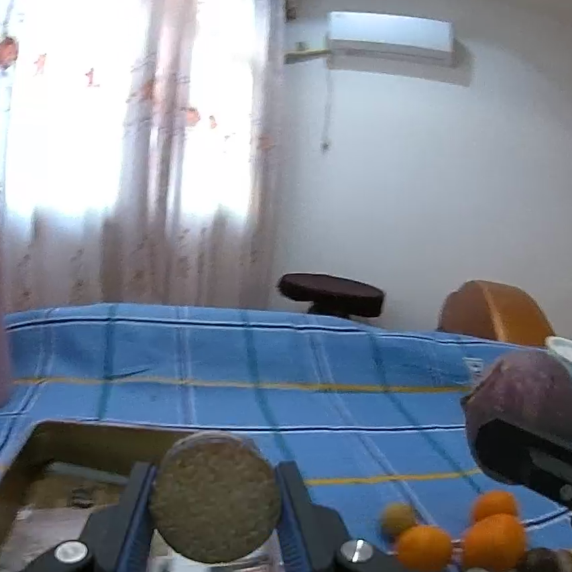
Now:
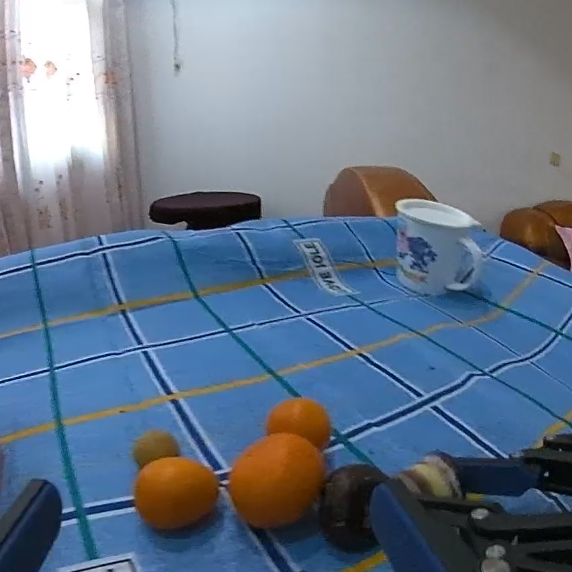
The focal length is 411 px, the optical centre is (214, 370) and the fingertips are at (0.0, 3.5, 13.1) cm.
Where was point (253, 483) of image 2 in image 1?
[482, 549]
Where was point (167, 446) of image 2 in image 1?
[411, 516]
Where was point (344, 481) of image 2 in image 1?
[533, 557]
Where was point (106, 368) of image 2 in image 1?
[327, 440]
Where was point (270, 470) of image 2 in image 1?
[493, 540]
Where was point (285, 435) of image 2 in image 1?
[506, 519]
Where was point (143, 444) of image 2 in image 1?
[392, 511]
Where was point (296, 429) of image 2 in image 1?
[507, 511]
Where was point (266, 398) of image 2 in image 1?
[461, 492]
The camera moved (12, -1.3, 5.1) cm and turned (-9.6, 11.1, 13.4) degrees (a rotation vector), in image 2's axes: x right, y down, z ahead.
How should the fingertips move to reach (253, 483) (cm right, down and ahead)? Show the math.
Same point in image 1: (482, 549)
Lens distortion: too large to triangulate
Estimated depth ~ 17.2 cm
Right of the camera ~ 1.7 cm
Down from the camera ~ 4.9 cm
From the fingertips = (right, down, depth) - fingertips = (1.7, 4.9, 17.2) - (0.0, 3.5, 13.1) = (1.7, 1.4, 4.1) cm
If I closed now, would that point be between the fingertips? no
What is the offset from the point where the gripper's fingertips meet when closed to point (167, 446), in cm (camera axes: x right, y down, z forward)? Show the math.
Same point in image 1: (411, 516)
Lens distortion: too large to triangulate
Estimated depth ~ 21.4 cm
Right of the camera = (x - centre x) * depth / focal length = (167 - 214) * 21.4 / 411 = -2.4 cm
Down from the camera = (y - centre y) * depth / focal length = (446 - 370) * 21.4 / 411 = 4.0 cm
From the fingertips = (right, down, depth) - fingertips = (-2.4, 4.0, 21.4) - (0.0, 3.5, 13.1) = (-2.4, 0.5, 8.3) cm
If I closed now, would that point be between the fingertips? no
